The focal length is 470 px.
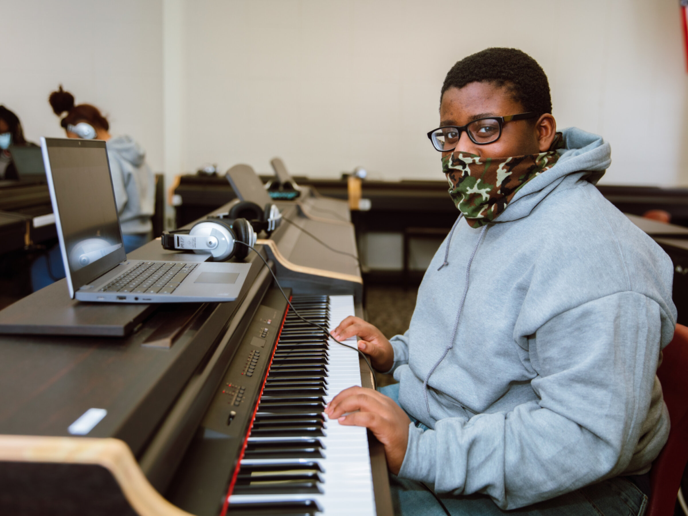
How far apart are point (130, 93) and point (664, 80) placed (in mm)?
4398

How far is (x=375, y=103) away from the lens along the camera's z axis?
13.7ft

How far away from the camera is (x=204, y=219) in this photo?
131cm

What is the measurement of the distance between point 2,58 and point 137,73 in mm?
1996

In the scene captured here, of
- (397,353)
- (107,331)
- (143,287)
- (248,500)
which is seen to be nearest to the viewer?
(248,500)

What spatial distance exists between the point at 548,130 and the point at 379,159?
341 centimetres

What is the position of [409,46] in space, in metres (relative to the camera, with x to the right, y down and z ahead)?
(0.57, -1.84, 4.10)

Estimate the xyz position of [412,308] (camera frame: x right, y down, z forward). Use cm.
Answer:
(54, 40, 370)

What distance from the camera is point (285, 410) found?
2.64ft

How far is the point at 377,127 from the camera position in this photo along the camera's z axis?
166 inches

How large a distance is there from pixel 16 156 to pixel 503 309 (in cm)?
238

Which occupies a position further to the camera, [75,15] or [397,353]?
[75,15]

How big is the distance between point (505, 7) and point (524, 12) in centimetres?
17

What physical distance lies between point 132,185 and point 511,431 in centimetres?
271

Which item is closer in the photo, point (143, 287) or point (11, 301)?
point (143, 287)

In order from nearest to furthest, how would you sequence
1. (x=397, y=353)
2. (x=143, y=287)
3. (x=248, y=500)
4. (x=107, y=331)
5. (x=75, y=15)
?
1. (x=248, y=500)
2. (x=107, y=331)
3. (x=143, y=287)
4. (x=397, y=353)
5. (x=75, y=15)

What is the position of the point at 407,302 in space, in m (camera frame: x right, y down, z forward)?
(0.52, 0.36, 3.84)

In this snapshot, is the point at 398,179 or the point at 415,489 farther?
the point at 398,179

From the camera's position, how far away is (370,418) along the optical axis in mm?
764

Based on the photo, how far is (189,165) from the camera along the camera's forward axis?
4.23m

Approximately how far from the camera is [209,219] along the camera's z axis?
126cm

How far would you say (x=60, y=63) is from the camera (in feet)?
6.86

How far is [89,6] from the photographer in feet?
7.72
